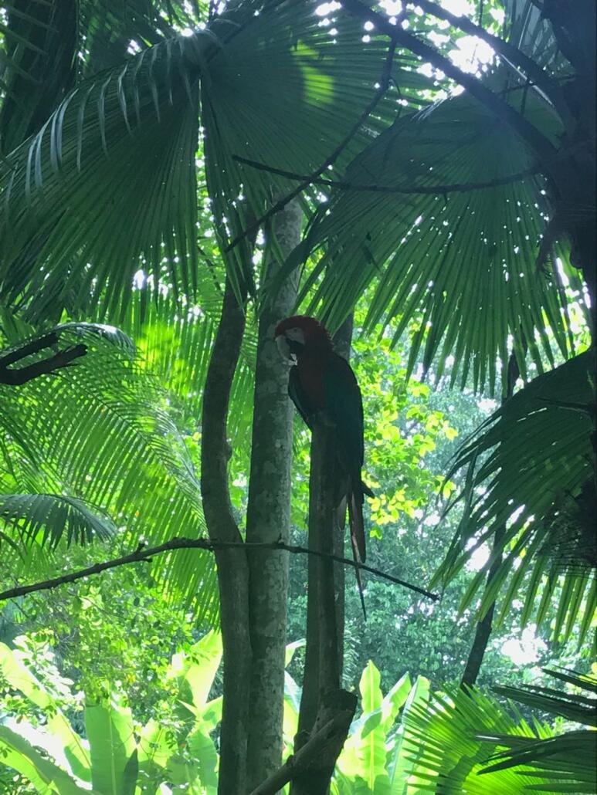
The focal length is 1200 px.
The macaw seen at (337, 403) appears at a camera distance of 11.1 feet.
The palm leaf segment seen at (445, 239) appears at a camera distance of 10.2 feet.
The slender tree trunk seen at (270, 519) appears at a camera distance of 12.7 feet.
